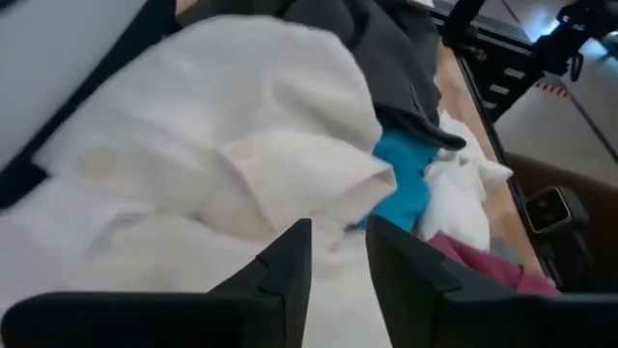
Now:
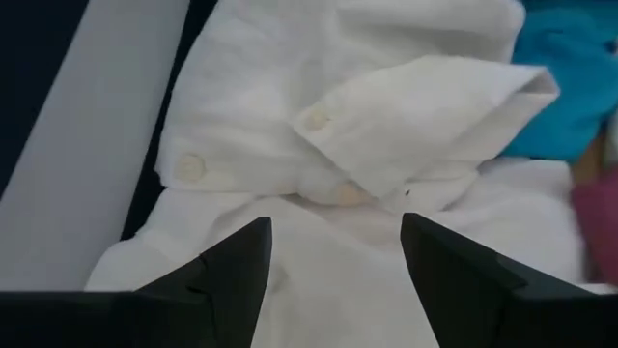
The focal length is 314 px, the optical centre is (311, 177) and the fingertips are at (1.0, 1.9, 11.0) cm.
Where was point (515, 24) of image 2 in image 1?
[376, 135]
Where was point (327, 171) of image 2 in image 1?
[237, 197]
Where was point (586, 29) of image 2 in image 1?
[408, 157]
